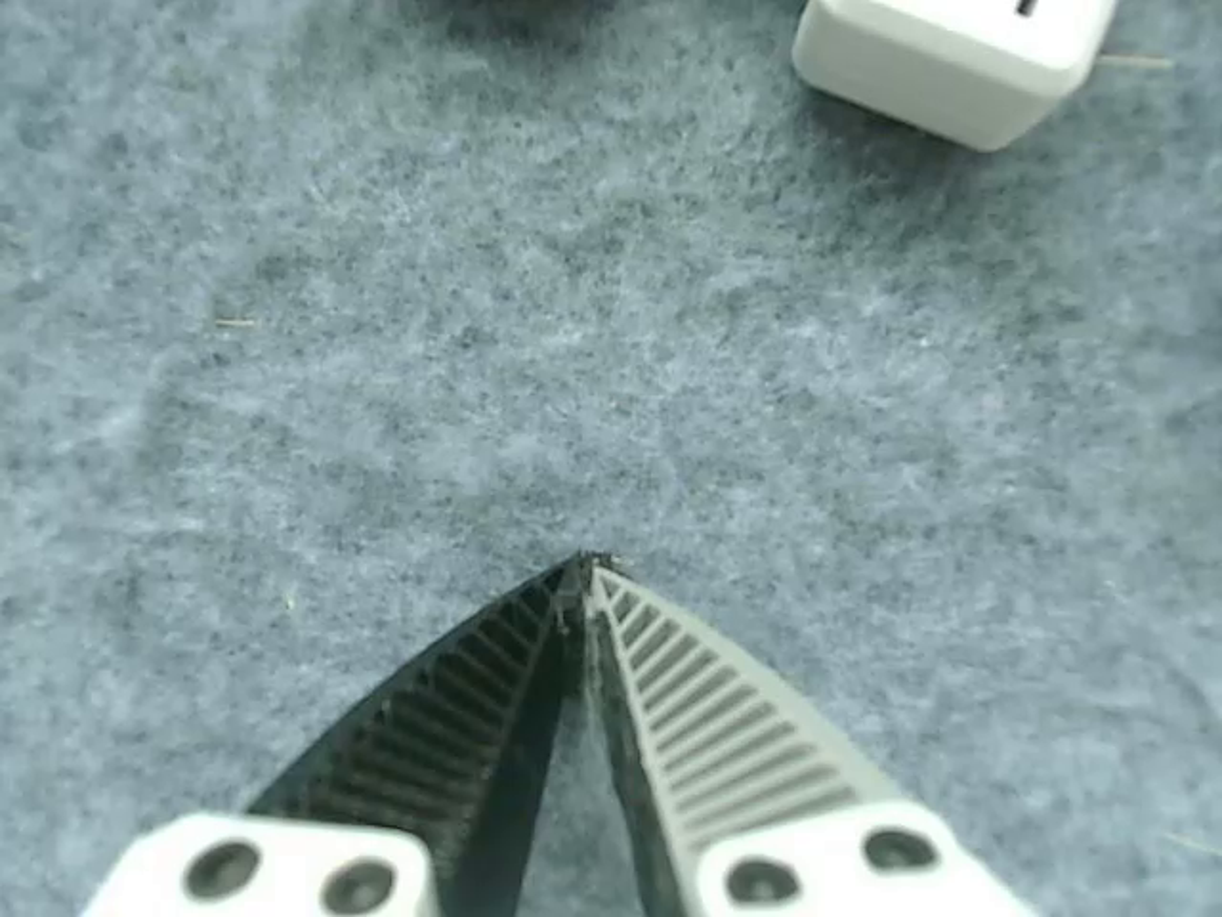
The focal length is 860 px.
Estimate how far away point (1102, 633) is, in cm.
11.4
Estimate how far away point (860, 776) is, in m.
0.086
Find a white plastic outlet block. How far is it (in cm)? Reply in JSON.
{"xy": [949, 62], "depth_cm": 9.0}
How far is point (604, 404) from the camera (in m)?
0.117
